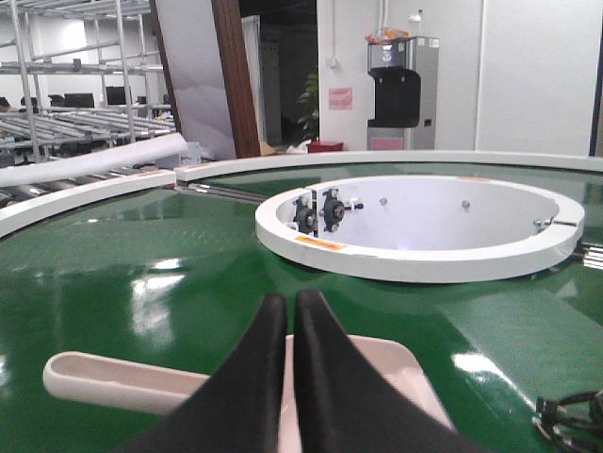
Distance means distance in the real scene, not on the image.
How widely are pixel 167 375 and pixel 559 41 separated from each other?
12.122ft

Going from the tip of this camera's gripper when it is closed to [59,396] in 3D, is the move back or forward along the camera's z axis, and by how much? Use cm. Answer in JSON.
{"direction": "forward", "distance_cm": 17.0}

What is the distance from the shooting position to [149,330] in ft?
1.747

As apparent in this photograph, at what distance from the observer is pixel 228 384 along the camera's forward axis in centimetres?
7.6

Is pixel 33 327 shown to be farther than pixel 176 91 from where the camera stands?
No

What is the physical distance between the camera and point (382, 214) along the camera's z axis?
117.8 cm

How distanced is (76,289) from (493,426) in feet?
1.769

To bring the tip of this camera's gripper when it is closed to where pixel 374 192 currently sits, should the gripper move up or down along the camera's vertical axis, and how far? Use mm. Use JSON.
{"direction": "up", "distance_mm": 59}

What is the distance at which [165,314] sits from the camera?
1.867 feet

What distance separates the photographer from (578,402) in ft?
1.236

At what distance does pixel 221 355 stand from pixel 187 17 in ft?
6.014

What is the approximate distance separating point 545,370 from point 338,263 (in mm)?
286

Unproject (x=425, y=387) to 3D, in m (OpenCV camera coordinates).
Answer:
(0.119, 0.158, 0.404)

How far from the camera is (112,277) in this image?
0.688 meters

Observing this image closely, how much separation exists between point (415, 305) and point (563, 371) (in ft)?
0.564

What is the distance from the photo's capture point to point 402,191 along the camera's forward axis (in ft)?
3.855

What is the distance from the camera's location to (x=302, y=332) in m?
0.097

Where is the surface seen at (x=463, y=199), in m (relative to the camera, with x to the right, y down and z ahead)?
(0.421, -0.011, 1.121)

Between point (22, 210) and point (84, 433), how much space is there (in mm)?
738

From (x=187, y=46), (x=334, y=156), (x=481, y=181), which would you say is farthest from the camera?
(x=187, y=46)

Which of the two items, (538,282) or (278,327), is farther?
(538,282)

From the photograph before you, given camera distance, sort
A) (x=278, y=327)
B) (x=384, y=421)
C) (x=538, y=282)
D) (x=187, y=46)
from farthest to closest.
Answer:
(x=187, y=46)
(x=538, y=282)
(x=278, y=327)
(x=384, y=421)

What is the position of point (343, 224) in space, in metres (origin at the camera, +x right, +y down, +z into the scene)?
(0.137, 0.049, 1.144)

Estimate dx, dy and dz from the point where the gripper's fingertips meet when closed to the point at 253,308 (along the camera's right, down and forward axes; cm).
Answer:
(-4.2, 9.9, 45.8)

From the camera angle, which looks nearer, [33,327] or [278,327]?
[278,327]

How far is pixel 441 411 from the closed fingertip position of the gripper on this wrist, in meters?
0.314

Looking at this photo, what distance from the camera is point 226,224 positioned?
95.0cm
